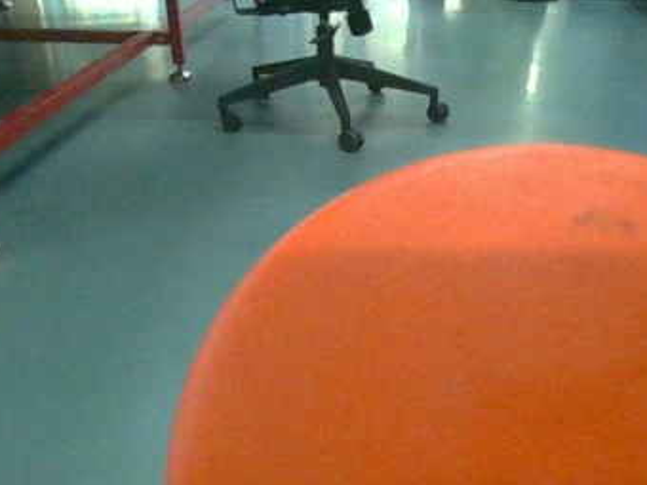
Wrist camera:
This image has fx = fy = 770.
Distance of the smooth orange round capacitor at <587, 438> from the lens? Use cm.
Somewhere near 6.0 cm.
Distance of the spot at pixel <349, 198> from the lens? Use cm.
Somewhere near 8.6 cm.
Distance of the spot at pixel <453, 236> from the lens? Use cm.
Somewhere near 7.5 cm.
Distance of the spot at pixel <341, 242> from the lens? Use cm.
Somewhere near 7.6 cm.
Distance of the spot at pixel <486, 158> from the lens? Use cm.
Somewhere near 8.3 cm.
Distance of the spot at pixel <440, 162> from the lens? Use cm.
Somewhere near 8.5 cm.
